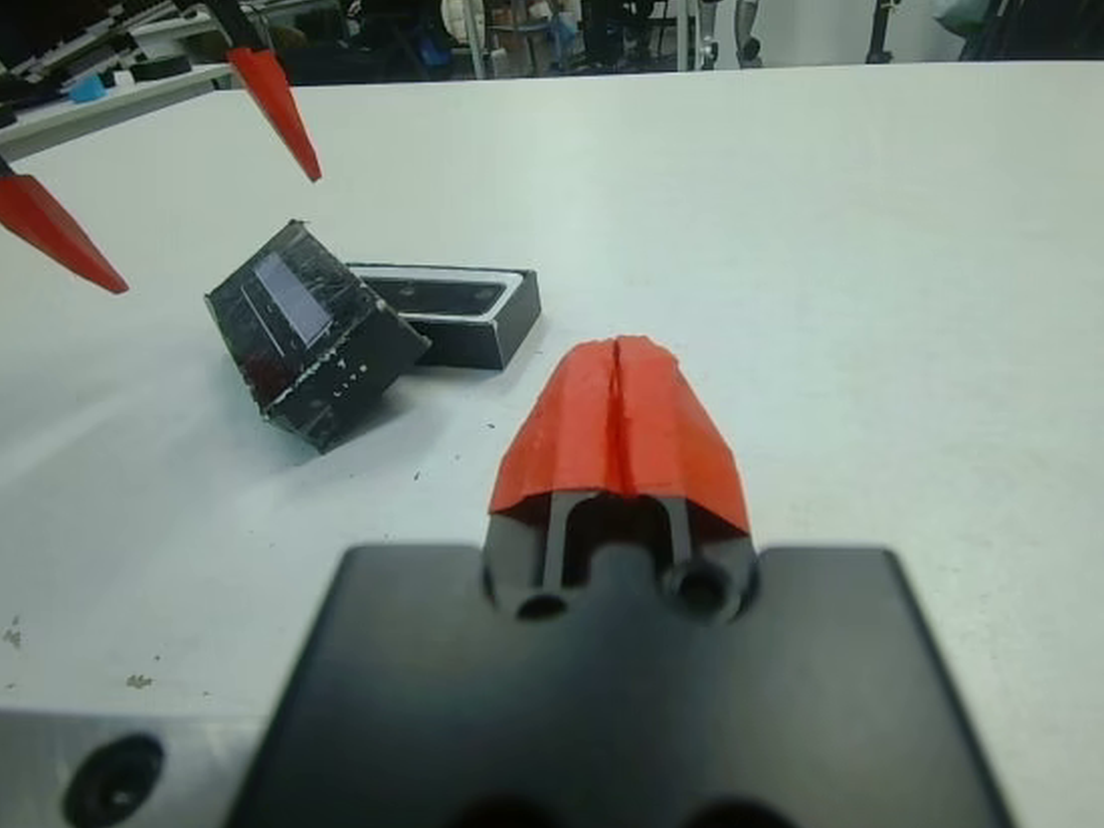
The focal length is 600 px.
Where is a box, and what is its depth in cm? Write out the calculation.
Position in the image: (316, 344)
Edges: (252, 395), (359, 280)
Apparent span = √((359 − 252)² + (395 − 280)²) = 157 px
True span ≈ 5.3 cm
Distance = focal length × true span / apparent span = 600 × 5.3 / 157 = 20.3 cm
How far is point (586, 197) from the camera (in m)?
0.38
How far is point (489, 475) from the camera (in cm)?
19.5
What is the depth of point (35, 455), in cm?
22.3
